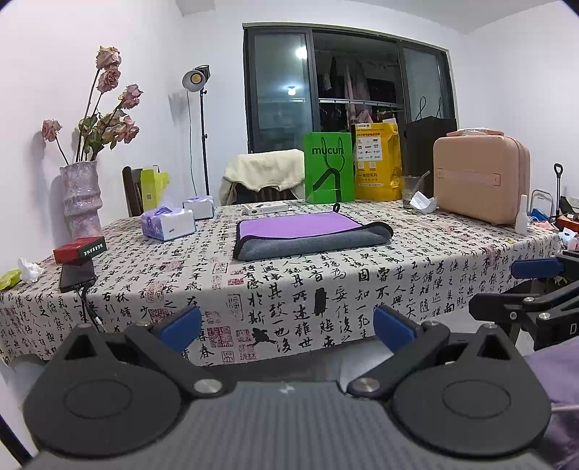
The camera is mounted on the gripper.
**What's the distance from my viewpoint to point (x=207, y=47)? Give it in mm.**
about 1915mm

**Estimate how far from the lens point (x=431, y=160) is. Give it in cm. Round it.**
about 81cm

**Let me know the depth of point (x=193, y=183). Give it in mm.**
about 2031mm

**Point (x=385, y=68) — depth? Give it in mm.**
about 3389mm

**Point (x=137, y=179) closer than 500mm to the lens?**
no

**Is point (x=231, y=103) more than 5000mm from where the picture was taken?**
no

